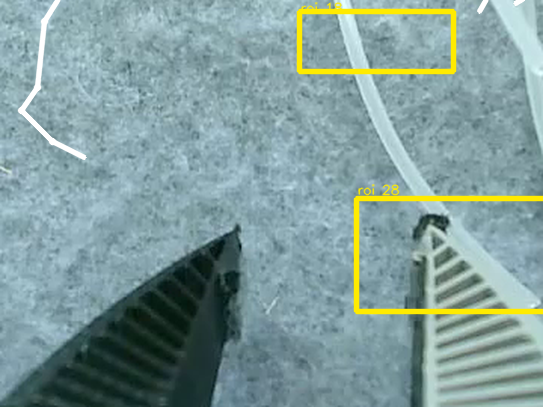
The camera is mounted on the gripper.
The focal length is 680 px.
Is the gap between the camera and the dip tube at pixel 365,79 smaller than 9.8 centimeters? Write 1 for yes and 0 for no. 0
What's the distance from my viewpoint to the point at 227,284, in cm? 12.4 centimeters or so.
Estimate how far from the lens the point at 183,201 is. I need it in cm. It's about 14.1 centimeters away.
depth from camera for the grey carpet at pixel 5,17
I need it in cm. 14.7 centimeters, roughly.
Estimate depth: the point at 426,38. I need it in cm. It's roughly 13.6 centimeters from the lens.
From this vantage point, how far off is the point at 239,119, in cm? Close to 14.0 centimeters.
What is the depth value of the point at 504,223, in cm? Roughly 13.3 centimeters.
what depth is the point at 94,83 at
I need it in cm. Around 14.4 centimeters.
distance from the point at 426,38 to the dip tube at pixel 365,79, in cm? 1.4 centimeters
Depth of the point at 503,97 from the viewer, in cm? Estimated at 13.4 centimeters.
